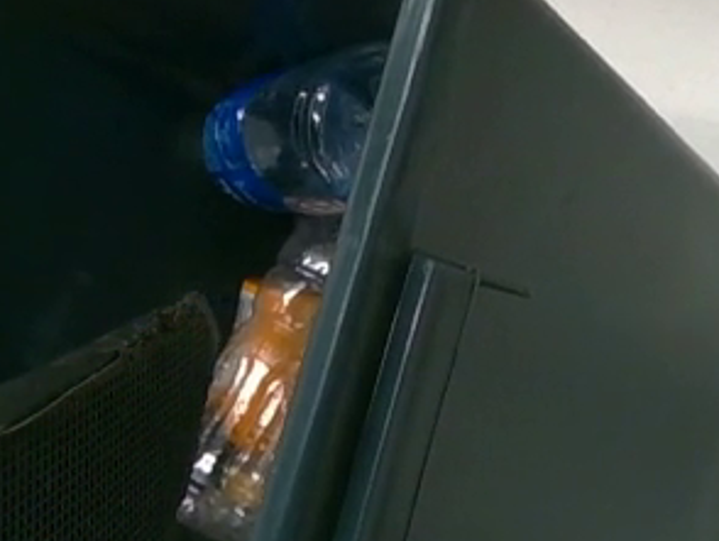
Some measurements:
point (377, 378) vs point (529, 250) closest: Point (377, 378).
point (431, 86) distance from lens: 19.5cm.
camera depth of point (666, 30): 54.6cm.
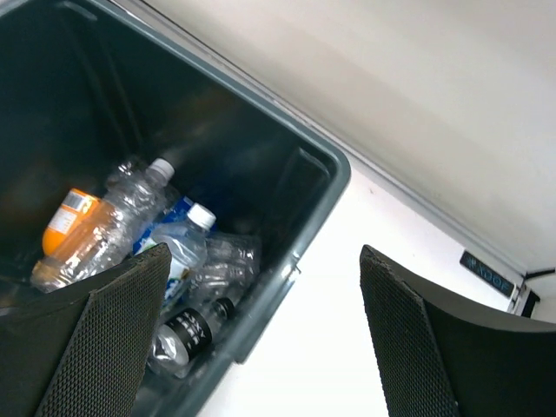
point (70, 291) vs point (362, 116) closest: Point (70, 291).
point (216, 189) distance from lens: 44.6cm.
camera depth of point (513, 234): 60.6cm.
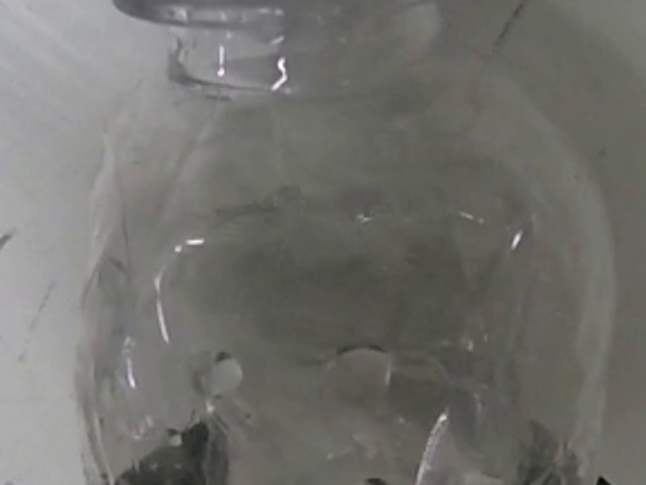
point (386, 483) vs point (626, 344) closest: Point (386, 483).
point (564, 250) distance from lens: 12.2cm.
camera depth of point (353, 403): 9.1cm.
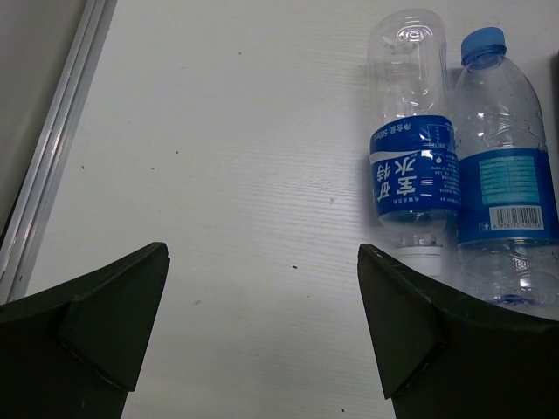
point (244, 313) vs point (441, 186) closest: Point (441, 186).
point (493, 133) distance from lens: 24.5cm.
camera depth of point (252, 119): 32.2cm.
